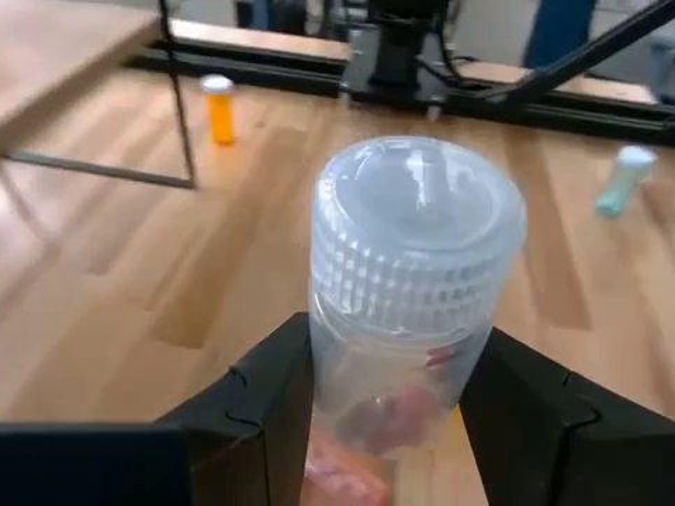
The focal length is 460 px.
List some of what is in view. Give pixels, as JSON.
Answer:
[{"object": "clear medicine bottle", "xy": [418, 239]}]

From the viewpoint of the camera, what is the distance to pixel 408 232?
6.8 centimetres

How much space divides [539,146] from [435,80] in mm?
146

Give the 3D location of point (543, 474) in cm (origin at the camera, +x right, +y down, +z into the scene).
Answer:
(3.0, 3.2, 6.5)

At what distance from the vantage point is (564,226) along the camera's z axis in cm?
41.0

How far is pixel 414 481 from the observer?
0.244 meters

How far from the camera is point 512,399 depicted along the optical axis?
0.073 metres

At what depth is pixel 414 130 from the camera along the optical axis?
20.53 inches

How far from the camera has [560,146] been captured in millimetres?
516

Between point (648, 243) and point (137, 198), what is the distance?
45.8cm

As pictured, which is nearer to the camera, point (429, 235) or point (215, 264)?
point (429, 235)

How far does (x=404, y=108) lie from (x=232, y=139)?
208 mm

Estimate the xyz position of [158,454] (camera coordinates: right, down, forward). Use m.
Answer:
(-0.014, 0.015, 0.034)

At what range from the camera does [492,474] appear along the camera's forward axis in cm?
8.1

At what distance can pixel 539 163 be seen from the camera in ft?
1.598

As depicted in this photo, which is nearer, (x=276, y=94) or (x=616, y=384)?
(x=616, y=384)

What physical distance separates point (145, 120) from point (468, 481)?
0.468 metres

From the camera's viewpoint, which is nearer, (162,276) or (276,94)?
(162,276)
